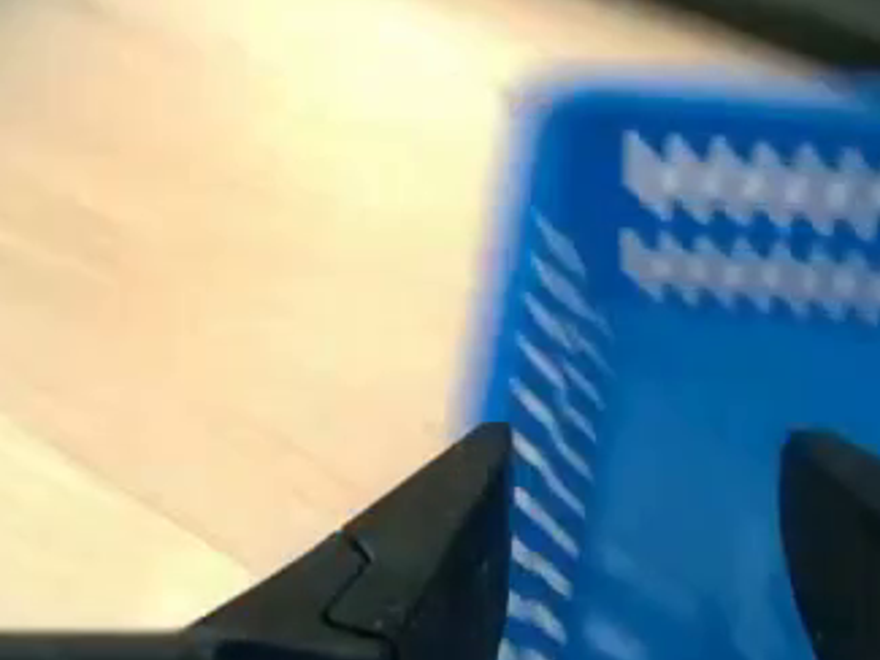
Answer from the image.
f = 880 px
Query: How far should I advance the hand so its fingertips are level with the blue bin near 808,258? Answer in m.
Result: ~0.060 m
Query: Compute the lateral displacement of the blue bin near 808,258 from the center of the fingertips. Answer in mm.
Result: 36 mm to the right
